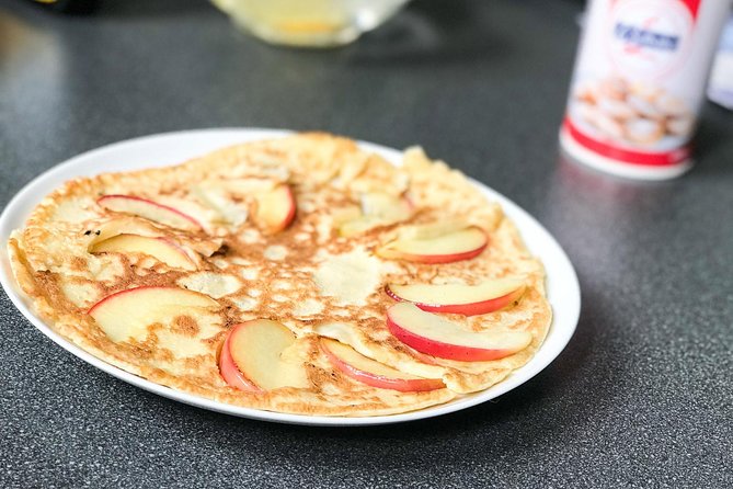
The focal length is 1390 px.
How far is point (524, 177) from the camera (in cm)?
89.2
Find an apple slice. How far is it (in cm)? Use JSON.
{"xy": [451, 336], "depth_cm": 63.7}
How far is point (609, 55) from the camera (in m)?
0.84
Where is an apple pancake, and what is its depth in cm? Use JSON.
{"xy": [288, 277], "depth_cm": 67.6}
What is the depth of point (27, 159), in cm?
81.6
